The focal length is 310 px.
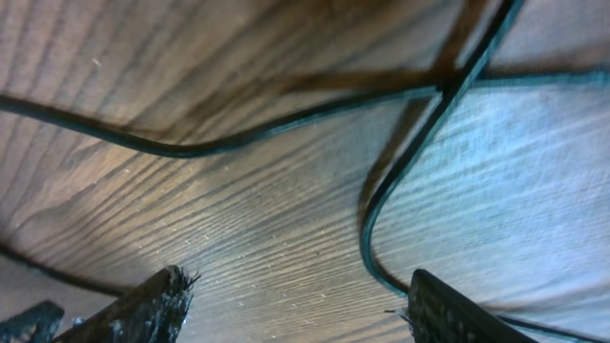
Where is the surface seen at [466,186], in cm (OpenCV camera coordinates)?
(5.9, 0.6, 11.0)

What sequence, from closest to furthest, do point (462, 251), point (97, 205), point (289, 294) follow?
point (462, 251) → point (97, 205) → point (289, 294)

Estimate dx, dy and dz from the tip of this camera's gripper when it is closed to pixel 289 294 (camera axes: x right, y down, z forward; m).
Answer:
(-0.007, 0.035, 0.077)

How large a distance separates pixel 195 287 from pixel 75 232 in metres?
0.07

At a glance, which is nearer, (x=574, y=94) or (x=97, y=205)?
(x=574, y=94)

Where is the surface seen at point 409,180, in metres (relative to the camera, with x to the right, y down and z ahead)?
(0.039, 0.004, 0.112)

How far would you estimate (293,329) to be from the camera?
0.20 m

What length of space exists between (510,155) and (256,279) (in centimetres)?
13.2

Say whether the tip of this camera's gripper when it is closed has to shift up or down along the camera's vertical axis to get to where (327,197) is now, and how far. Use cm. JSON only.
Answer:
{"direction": "up", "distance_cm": 2.4}

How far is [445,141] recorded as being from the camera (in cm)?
10.1

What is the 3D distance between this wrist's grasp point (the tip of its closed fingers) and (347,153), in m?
0.05

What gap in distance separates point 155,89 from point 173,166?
0.110ft

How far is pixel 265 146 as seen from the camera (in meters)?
0.11

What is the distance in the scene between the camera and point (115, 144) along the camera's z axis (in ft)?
0.41

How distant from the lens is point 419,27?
0.08 metres

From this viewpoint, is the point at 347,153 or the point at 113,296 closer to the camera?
the point at 347,153

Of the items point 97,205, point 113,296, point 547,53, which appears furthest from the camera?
point 113,296

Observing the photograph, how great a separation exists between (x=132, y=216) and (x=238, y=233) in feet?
0.18

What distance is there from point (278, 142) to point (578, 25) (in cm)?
8.9

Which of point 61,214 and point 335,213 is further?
point 61,214

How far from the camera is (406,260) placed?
0.457 feet

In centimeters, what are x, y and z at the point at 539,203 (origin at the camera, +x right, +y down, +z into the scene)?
(8.5, 1.2, 10.9)

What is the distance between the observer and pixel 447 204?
0.12m

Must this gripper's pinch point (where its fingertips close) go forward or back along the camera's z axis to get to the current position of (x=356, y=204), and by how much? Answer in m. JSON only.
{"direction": "forward", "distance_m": 0.029}

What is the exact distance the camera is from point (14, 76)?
4.43 inches

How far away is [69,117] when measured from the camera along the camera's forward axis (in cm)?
12.0

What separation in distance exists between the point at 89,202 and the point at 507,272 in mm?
197
